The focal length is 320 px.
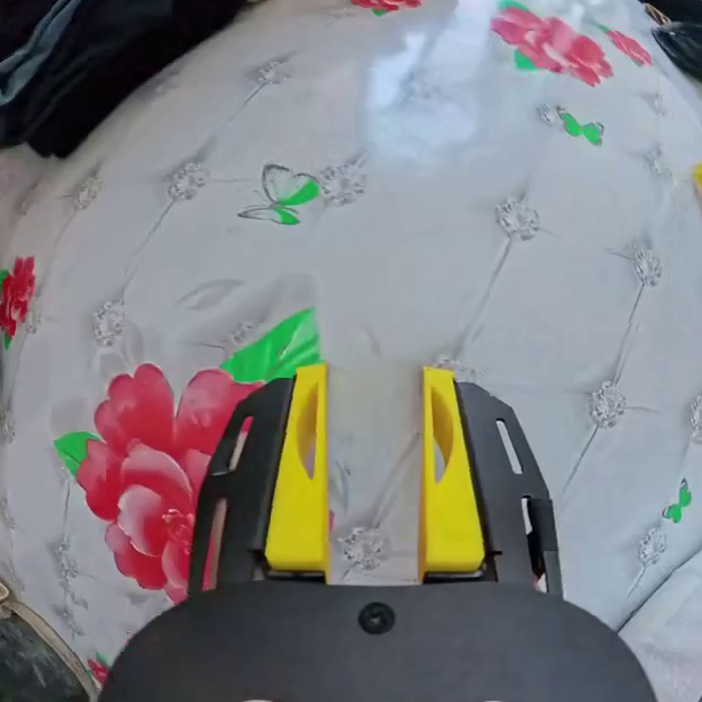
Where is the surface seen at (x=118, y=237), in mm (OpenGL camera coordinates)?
(-187, 91, -212)

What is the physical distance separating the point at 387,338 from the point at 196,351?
12.3cm

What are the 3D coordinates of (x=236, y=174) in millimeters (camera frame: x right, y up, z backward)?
(-85, 128, -208)

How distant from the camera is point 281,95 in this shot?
0.212 m

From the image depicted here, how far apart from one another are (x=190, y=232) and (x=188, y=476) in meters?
0.167

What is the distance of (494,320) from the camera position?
0.613ft

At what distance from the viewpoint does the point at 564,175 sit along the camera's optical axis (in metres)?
0.191

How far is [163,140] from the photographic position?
0.217 meters

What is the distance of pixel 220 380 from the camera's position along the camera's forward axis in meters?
0.196

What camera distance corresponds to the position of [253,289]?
0.200 m

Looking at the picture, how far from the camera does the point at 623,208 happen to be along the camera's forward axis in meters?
0.185

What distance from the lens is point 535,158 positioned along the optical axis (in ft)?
0.636

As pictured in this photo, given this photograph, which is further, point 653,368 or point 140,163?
point 140,163

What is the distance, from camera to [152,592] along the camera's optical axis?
0.189 metres

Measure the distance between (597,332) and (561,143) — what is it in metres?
0.158

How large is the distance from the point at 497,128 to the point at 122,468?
0.381 metres

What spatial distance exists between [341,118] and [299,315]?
154 millimetres

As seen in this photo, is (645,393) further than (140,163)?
No

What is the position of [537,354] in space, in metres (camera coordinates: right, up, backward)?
(0.118, -0.001, -0.183)

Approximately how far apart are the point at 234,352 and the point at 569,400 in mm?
219
